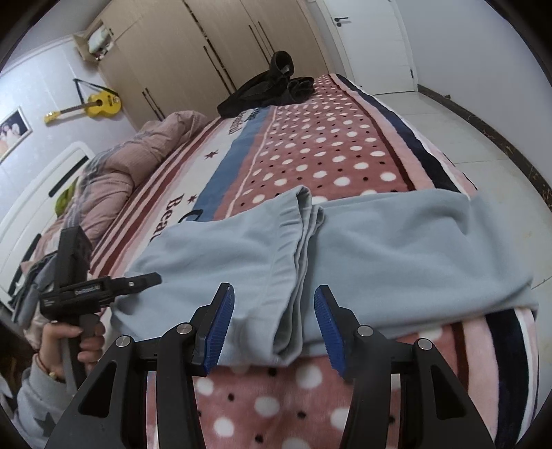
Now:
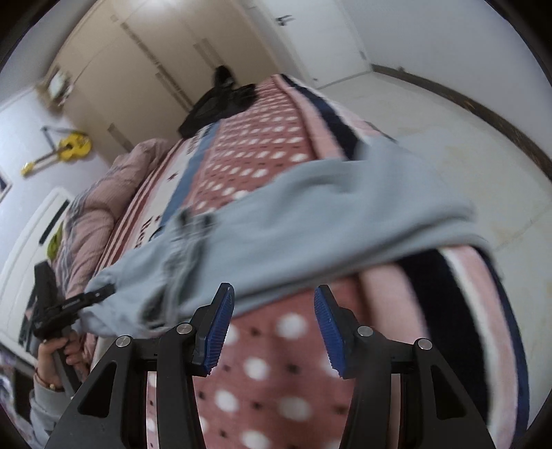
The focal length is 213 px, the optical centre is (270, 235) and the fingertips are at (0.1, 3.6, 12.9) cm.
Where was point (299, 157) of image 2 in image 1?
[388, 176]
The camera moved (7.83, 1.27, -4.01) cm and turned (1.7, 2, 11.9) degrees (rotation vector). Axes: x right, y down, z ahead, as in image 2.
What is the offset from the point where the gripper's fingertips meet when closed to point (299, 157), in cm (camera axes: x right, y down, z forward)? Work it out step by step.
In image 1: (388, 176)
Lens distortion: too large to triangulate
Depth by eye: about 26.8 cm
Right of the camera: about 3.9 cm
Down from the camera: about -10.3 cm
Offset = (right, down, depth) - fingertips = (3.9, -10.3, 26.8) - (0.1, 3.6, 12.9) = (3.8, -13.9, 13.9) cm
Would the fingertips close on that exact spot? no
